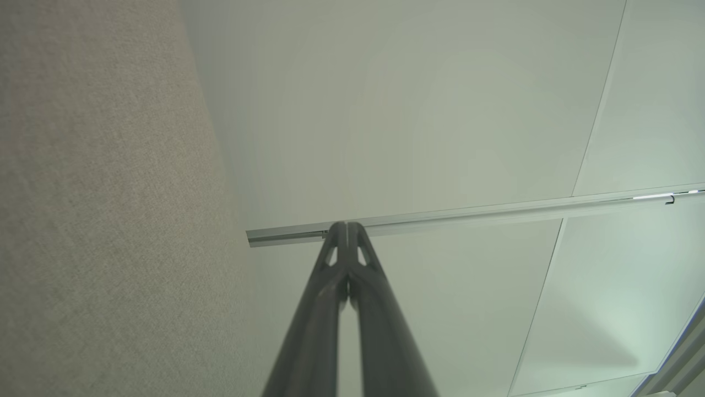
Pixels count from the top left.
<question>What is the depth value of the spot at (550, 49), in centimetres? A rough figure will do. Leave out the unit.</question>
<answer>57</answer>
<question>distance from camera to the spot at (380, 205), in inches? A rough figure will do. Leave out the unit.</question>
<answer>28</answer>
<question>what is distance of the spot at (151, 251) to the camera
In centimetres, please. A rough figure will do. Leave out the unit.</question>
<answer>20</answer>
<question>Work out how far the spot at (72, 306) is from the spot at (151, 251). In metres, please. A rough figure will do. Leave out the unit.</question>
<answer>0.07</answer>
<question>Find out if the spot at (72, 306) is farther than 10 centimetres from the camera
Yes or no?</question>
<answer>yes</answer>
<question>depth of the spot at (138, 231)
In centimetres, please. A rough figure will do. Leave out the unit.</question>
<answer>19</answer>
